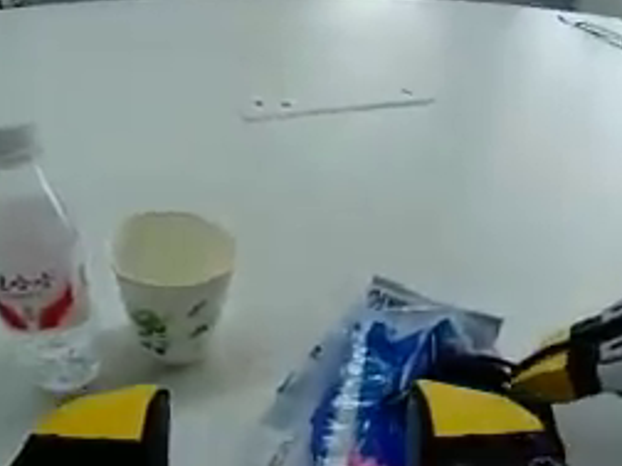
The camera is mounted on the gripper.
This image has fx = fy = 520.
Q: Before I pick it up, is the paper cup wider than 0.1 meters? Return JSON.
A: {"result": false}
Q: Is the paper cup or the bottle the nearer one? Return JSON.
A: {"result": "bottle"}
